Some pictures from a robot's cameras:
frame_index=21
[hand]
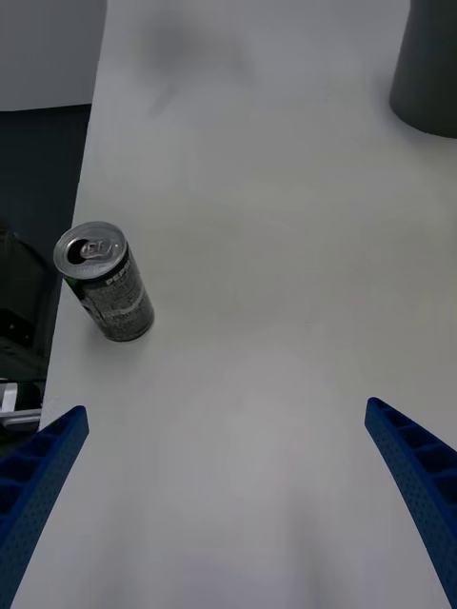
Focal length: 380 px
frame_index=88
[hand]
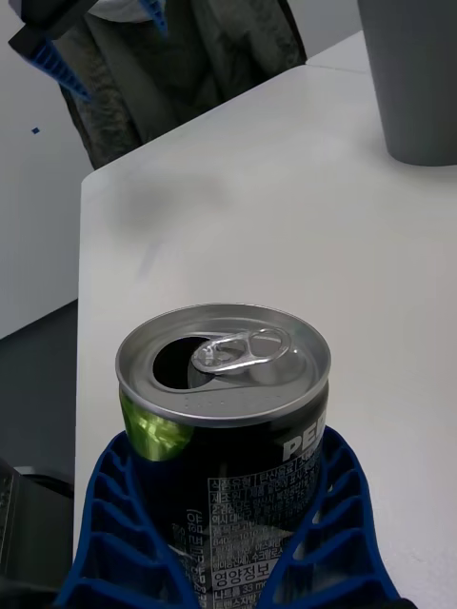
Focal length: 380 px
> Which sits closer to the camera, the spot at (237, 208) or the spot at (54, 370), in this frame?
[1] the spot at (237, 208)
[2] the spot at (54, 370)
1
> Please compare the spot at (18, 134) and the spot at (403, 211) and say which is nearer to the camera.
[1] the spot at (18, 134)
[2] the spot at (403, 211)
2
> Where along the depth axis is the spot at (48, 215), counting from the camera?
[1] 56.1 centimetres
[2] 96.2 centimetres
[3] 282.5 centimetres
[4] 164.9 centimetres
4
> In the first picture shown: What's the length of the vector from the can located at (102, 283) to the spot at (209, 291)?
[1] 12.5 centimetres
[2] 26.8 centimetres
1
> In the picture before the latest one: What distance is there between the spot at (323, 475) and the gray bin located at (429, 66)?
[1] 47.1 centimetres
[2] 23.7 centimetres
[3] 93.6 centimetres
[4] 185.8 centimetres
1
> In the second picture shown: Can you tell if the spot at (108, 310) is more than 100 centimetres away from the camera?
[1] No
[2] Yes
1
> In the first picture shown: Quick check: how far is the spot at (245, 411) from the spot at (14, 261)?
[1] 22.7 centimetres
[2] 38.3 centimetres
2
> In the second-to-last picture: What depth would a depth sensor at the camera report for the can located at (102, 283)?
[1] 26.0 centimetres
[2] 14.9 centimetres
1
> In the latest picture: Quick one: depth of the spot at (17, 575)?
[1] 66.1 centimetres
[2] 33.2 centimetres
2
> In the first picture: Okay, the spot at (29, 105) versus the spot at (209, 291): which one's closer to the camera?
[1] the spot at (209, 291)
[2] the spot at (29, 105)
1
